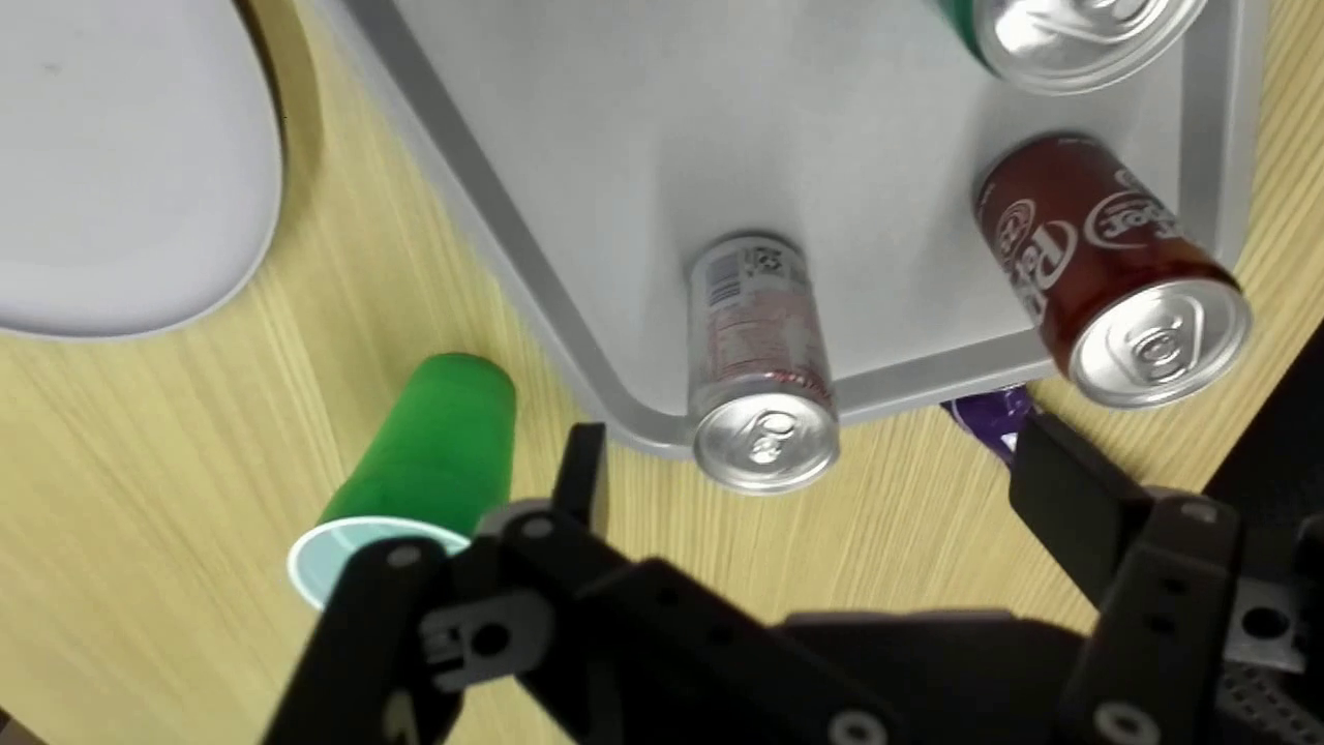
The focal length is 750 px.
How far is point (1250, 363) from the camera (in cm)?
38.3
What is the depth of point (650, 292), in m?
0.36
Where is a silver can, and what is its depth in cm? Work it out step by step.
Location: (759, 330)
Edges: (688, 376), (825, 352)
Span in pixels = sqrt((825 - 688)^2 + (376 - 352)^2) = 139 px
Actual span ≈ 5.2 cm
Depth = focal length * actual span / span in pixels = 750 * 5.2 / 139 = 28.1 cm
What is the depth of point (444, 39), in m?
0.28
